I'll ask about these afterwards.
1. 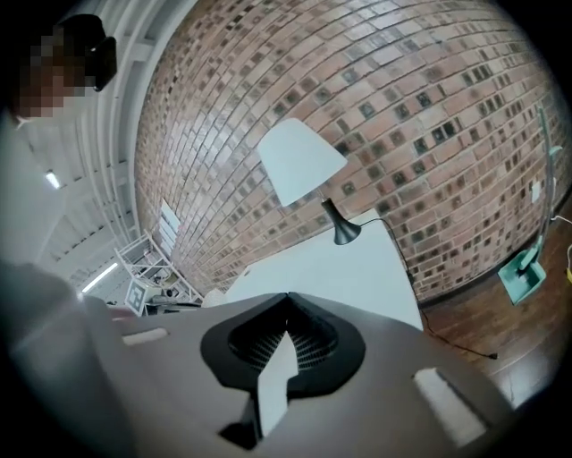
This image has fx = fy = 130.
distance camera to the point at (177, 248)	52.2 inches.
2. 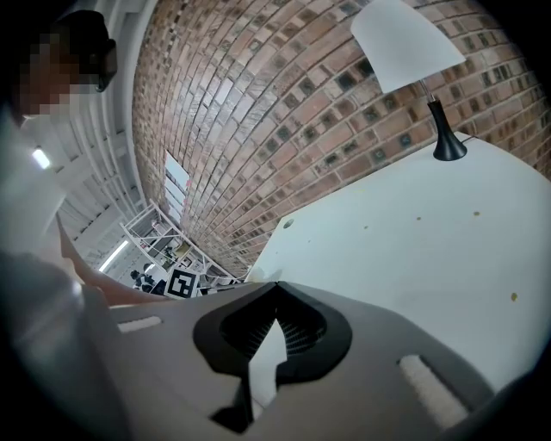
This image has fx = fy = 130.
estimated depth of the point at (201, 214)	43.1 inches.
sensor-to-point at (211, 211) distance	38.3 inches.
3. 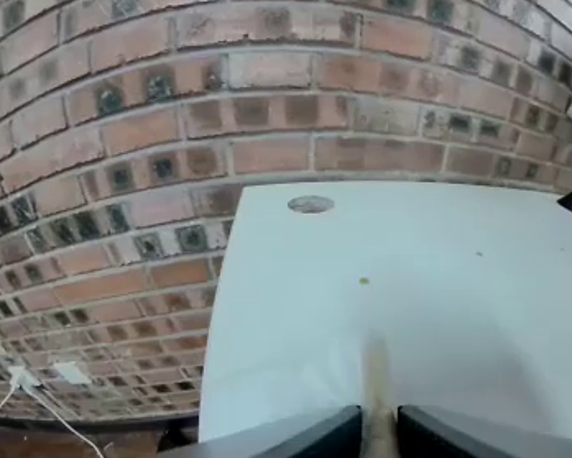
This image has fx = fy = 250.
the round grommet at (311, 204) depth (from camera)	12.9 inches.
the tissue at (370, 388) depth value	4.2 inches.
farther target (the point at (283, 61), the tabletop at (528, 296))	The point at (283, 61).
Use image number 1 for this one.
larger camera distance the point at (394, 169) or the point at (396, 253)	The point at (394, 169).
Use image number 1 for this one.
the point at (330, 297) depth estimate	10.1 inches.
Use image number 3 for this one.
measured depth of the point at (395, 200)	12.9 inches.
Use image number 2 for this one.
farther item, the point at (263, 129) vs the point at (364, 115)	The point at (263, 129).
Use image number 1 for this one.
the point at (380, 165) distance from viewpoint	14.1 inches.
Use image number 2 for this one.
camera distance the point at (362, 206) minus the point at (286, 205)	-12.8 inches.
